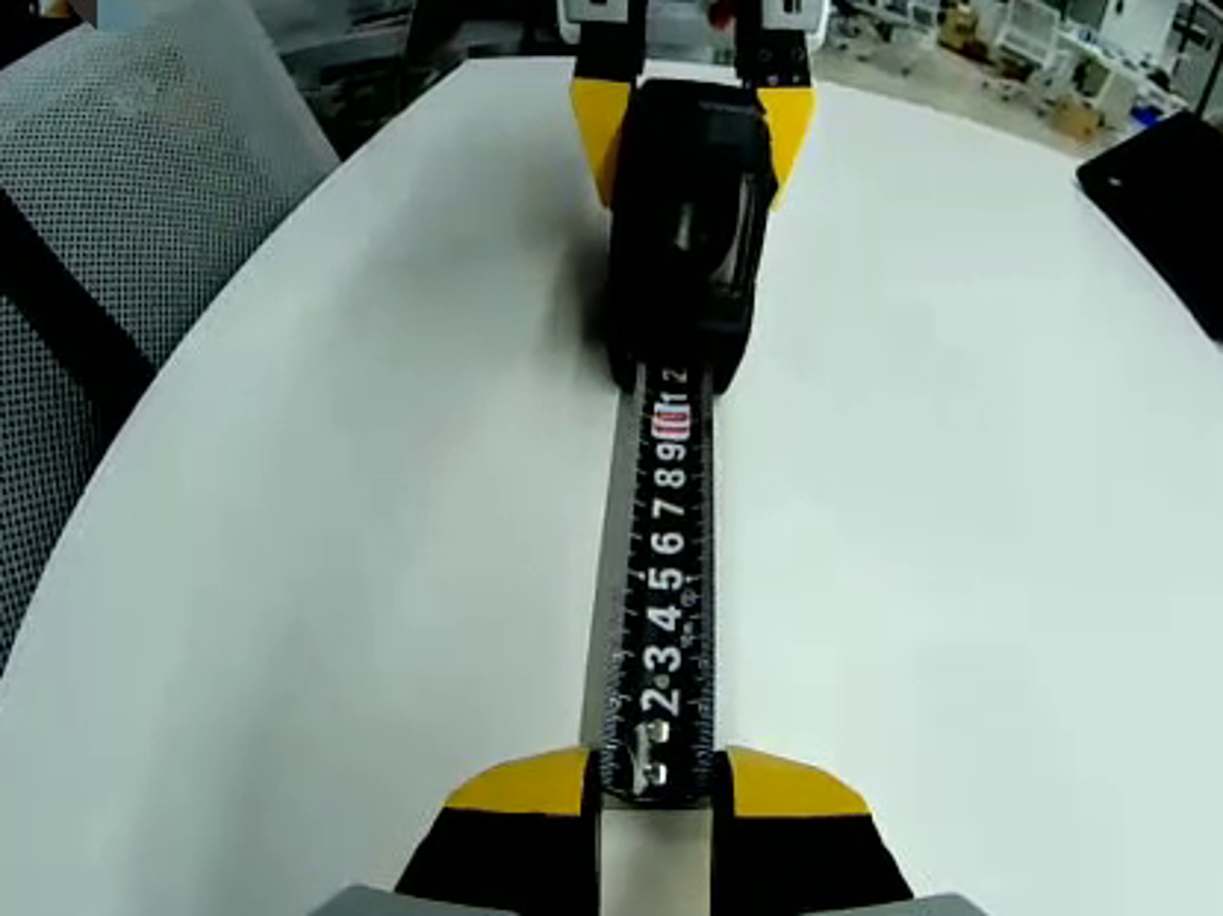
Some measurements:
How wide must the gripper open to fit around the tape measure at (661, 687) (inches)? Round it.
1 inch wide.
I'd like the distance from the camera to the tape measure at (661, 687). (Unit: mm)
127 millimeters or so.
